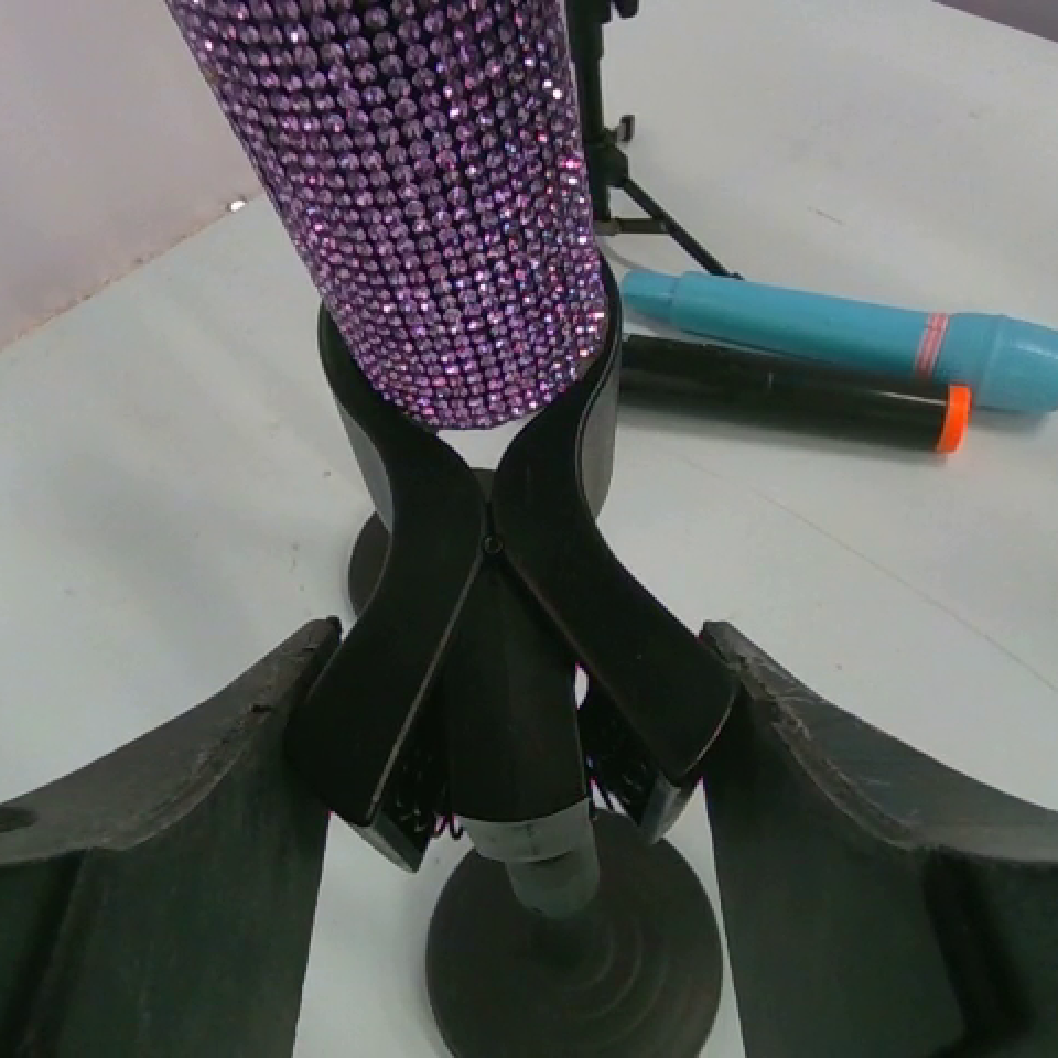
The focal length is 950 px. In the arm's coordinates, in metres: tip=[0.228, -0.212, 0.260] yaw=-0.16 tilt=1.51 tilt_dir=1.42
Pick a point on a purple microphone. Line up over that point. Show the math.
Purple microphone: at (400, 109)
Where the gripper would land: (523, 651)
Gap right in the image ≈ -0.001 m
Gap up in the image ≈ 0.018 m
Image right, in the arm's axes = (cos(yaw), sin(yaw)) = (cos(-0.16), sin(-0.16)) = (0.987, -0.159)
Image up, in the arm's axes = (-sin(yaw), cos(yaw)) = (0.159, 0.987)
Move = gap right × image right + gap up × image up = -0.001 × (0.987, -0.159) + 0.018 × (0.159, 0.987) = (0.002, 0.018) m
Goal = tip + move = (0.228, -0.212) + (0.002, 0.018) = (0.230, -0.194) m
Distance to move = √(0.002² + 0.018²) = 0.018 m
Lined up to begin with (within 0.02 m)? 0.018 < 0.02, so yes
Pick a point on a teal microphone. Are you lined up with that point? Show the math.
Teal microphone: at (1010, 358)
Where the gripper would land: (523, 651)
Gap right in the image ≈ 0.204 m
Gap up in the image ≈ 0.258 m
Image right, in the arm's axes = (cos(yaw), sin(yaw)) = (cos(-0.16), sin(-0.16)) = (0.987, -0.159)
Image up, in the arm's axes = (-sin(yaw), cos(yaw)) = (0.159, 0.987)
Move = gap right × image right + gap up × image up = 0.204 × (0.987, -0.159) + 0.258 × (0.159, 0.987) = (0.242, 0.222) m
Goal = tip + move = (0.228, -0.212) + (0.242, 0.222) = (0.470, 0.010) m
Distance to move = √(0.242² + 0.222²) = 0.328 m
Lined up (within 0.02 m)? 0.328 ≥ 0.02, so no
